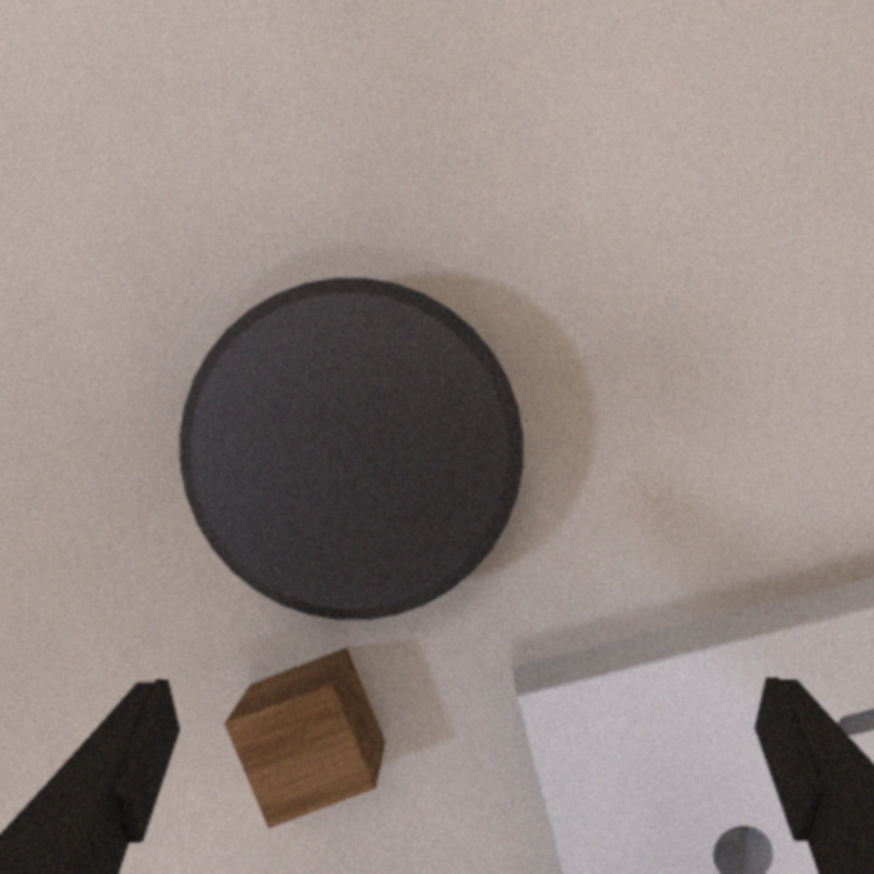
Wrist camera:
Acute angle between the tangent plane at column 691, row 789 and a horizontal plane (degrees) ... 0
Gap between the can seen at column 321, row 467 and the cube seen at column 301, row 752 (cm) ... 1.6
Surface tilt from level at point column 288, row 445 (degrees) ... 0
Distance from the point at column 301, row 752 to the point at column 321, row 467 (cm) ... 7.4
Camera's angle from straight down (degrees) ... 5
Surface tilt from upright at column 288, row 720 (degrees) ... 90
